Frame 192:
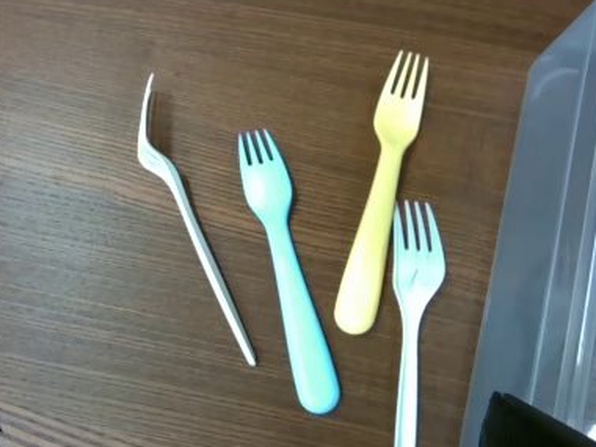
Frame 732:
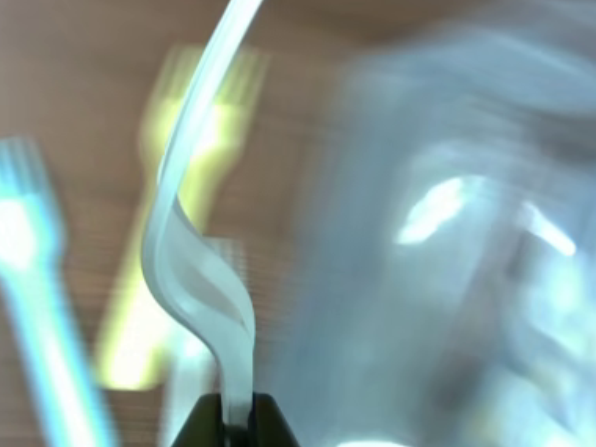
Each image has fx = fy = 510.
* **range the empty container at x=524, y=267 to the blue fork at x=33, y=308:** 0.263 meters.
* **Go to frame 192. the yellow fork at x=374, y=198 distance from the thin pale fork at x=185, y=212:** 0.102 meters.
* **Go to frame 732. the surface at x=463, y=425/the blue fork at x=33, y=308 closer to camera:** The blue fork at x=33, y=308.
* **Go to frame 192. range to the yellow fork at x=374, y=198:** 0.283 meters.
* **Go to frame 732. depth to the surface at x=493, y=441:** 0.331 meters.
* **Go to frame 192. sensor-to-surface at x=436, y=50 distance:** 0.312 meters.
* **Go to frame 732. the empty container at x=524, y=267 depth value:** 0.307 meters.
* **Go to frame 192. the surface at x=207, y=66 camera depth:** 0.297 meters.
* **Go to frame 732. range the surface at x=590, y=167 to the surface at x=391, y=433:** 0.190 meters.
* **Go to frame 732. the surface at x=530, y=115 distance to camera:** 0.281 meters.
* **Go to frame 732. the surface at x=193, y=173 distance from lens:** 0.219 meters.
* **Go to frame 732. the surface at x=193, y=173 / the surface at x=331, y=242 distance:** 0.077 meters.
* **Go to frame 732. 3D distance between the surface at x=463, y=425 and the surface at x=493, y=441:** 0.029 meters.
